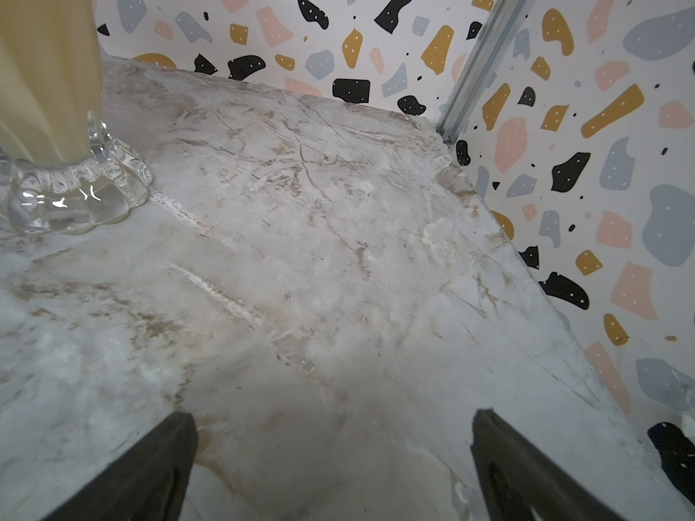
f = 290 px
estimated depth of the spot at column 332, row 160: 307 millimetres
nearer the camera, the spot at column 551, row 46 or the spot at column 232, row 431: the spot at column 232, row 431
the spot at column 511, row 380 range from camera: 205 millimetres
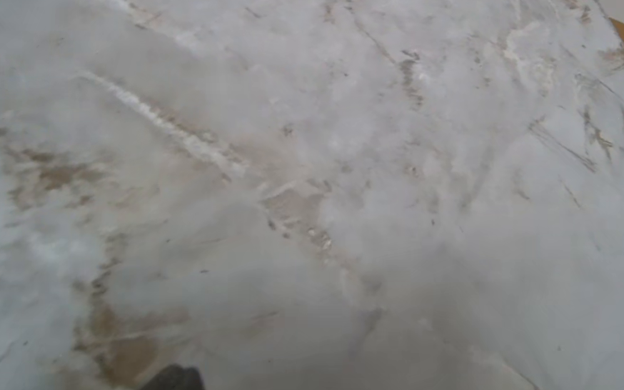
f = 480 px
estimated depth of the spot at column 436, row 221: 193 millimetres
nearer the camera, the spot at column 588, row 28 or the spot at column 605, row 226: the spot at column 605, row 226
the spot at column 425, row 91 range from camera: 227 millimetres
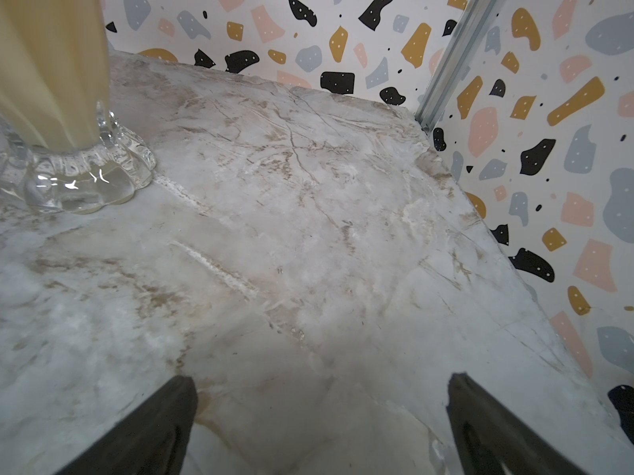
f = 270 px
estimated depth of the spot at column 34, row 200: 175 millimetres
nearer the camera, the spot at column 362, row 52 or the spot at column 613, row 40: the spot at column 613, row 40
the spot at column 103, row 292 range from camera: 157 millimetres
